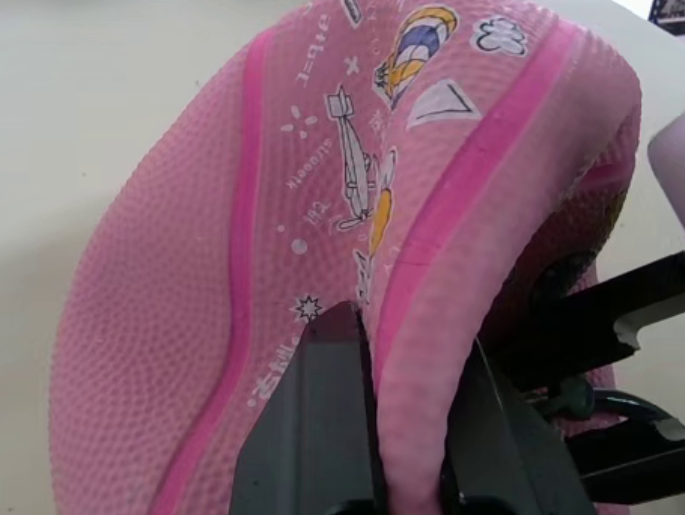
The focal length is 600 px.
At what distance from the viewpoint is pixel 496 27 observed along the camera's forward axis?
0.084 m

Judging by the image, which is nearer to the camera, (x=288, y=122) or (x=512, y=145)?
(x=512, y=145)

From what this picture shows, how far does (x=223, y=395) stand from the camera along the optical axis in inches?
4.18

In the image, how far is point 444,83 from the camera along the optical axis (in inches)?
3.13

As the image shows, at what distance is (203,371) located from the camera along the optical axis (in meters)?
0.111

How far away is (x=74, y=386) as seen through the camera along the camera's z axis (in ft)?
0.382

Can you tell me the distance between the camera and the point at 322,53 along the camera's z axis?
0.121 meters

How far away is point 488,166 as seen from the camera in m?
0.070

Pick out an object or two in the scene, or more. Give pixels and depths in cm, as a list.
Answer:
- ball (291, 201): 12.0 cm

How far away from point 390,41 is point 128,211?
2.60 inches

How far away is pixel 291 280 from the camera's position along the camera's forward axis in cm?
11.4

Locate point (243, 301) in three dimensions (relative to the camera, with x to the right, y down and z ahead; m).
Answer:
(-0.019, 0.009, 0.116)

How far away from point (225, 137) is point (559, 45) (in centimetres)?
7.1

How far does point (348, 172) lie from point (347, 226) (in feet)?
0.036

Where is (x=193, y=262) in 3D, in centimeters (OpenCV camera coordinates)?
(-3.1, 0.1, 12.2)

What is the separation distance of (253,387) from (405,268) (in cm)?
4.9

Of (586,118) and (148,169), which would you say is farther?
(148,169)

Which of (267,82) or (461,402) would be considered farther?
(267,82)
